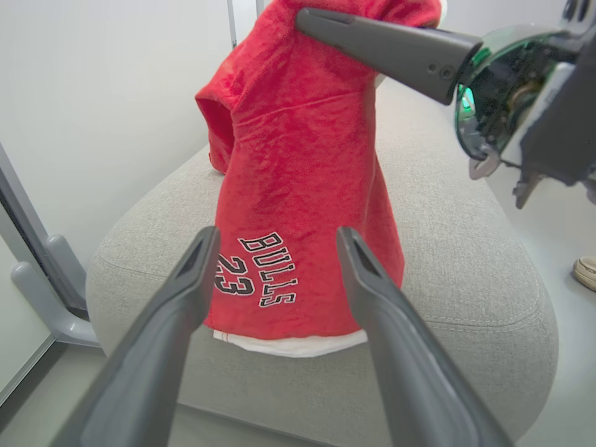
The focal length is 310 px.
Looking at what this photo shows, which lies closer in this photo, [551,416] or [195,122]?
[551,416]

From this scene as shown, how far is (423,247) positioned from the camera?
1.047 feet

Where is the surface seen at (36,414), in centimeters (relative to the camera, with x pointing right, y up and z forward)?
(-47.2, -34.7, 51.5)

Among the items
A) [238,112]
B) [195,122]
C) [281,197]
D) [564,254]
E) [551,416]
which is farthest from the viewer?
[195,122]

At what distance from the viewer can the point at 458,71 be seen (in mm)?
113

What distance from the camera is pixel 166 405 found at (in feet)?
0.21

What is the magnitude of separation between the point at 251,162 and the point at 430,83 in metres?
0.09

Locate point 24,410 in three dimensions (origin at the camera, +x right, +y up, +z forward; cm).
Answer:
(-50.2, -34.5, 52.0)

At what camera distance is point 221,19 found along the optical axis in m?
1.12

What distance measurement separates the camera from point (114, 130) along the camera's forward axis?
0.68 meters

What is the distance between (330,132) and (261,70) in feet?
0.15

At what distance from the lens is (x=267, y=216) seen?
0.593ft

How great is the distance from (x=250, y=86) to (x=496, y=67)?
104mm

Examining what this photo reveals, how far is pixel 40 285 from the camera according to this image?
0.53 m

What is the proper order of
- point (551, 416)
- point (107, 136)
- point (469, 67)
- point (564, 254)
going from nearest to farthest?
point (469, 67) → point (551, 416) → point (107, 136) → point (564, 254)

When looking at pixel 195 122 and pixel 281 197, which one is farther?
pixel 195 122

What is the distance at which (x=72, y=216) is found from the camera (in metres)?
0.59

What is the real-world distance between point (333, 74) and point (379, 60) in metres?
0.03

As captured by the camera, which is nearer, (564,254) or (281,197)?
(281,197)

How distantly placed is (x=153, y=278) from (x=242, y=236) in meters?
0.20

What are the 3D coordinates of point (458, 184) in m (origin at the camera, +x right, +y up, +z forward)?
(0.214, 0.052, 0.412)

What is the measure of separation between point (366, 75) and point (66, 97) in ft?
2.12

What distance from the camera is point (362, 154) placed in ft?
0.54
